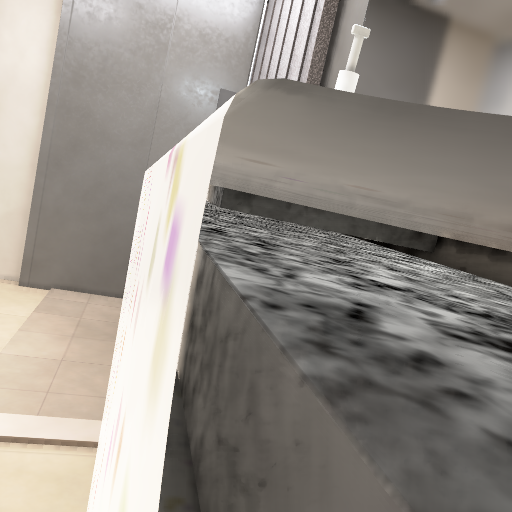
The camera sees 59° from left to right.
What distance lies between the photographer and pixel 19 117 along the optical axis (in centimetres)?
284.2

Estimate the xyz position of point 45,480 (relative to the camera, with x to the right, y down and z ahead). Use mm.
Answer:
(-589, 628, 1256)

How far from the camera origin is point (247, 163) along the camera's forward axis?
0.073m

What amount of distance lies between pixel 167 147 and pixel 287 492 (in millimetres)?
3016

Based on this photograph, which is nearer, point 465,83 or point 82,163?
point 465,83

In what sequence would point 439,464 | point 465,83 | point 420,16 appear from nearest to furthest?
point 439,464
point 465,83
point 420,16

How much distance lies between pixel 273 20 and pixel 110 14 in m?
1.014

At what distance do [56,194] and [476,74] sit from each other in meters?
2.596

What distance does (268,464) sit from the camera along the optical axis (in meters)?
0.166

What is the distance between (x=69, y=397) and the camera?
66.15 inches

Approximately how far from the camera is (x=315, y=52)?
1828 millimetres

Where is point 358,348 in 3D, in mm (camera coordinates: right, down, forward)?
(45, 41, 199)

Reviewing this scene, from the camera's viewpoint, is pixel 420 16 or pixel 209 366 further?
pixel 420 16

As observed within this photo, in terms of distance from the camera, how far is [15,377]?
1.737m

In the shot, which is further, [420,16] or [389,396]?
[420,16]

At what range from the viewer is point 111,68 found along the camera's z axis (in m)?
2.826

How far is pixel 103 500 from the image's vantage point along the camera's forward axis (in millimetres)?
64

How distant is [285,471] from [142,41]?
3.133m

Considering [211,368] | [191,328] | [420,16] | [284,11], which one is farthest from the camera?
[284,11]

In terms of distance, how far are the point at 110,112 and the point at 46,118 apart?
38.6 centimetres

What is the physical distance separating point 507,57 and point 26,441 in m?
1.630

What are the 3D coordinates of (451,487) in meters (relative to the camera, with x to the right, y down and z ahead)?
(0.045, 0.053, 0.103)

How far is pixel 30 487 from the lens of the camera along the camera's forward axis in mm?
1218
